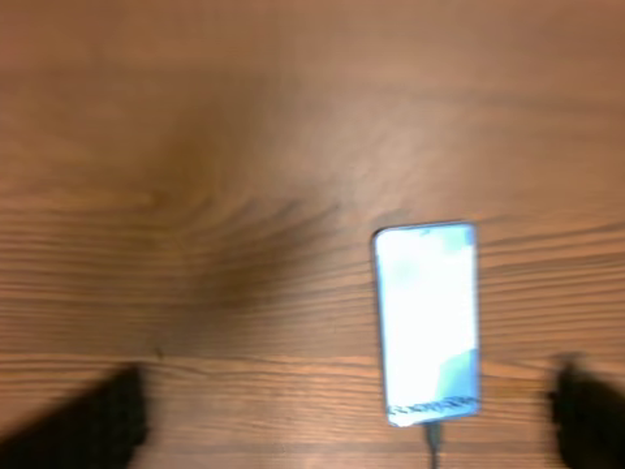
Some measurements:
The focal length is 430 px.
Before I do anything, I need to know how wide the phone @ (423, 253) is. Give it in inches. About 2.9 in, judging by the image.
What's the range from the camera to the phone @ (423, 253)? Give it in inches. That's 12.5 in.
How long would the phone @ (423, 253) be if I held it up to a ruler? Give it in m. 0.158 m end to end.
